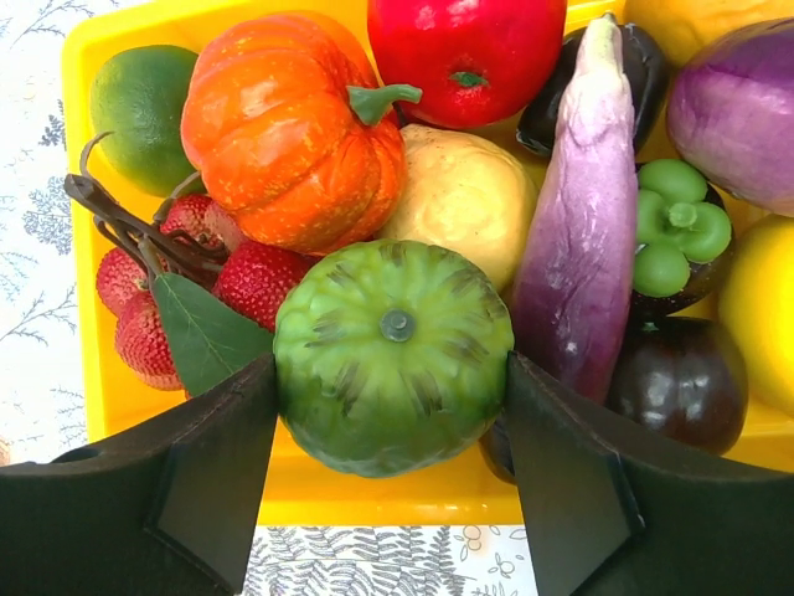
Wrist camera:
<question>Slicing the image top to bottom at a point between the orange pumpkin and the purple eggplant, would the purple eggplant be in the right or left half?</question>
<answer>Right</answer>
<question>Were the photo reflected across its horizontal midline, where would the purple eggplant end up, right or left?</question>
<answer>Right</answer>
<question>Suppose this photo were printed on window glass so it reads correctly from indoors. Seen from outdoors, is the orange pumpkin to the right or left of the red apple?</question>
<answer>Right</answer>
